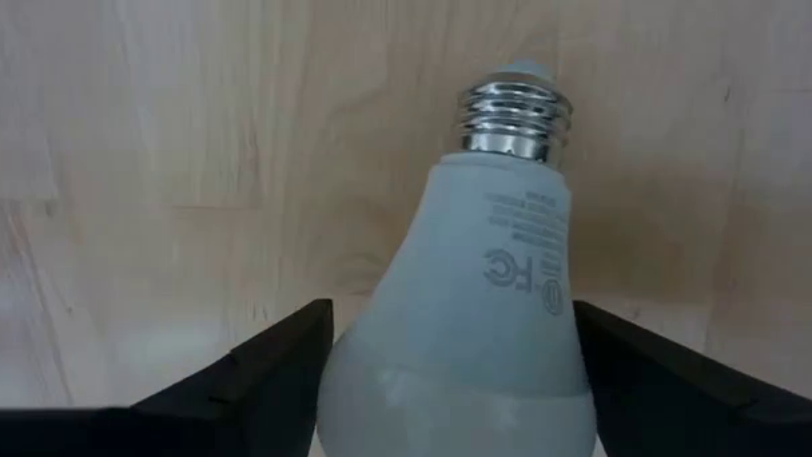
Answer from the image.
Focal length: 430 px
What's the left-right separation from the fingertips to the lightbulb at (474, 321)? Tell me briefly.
Roughly 0.1 cm right for the lightbulb at (474, 321).
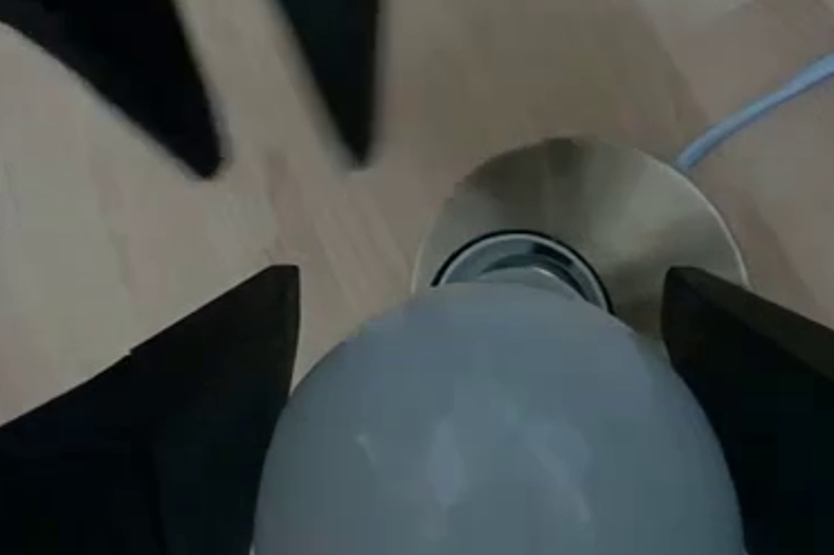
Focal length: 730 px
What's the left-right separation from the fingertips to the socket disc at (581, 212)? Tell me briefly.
Roughly 3.8 cm right for the socket disc at (581, 212).
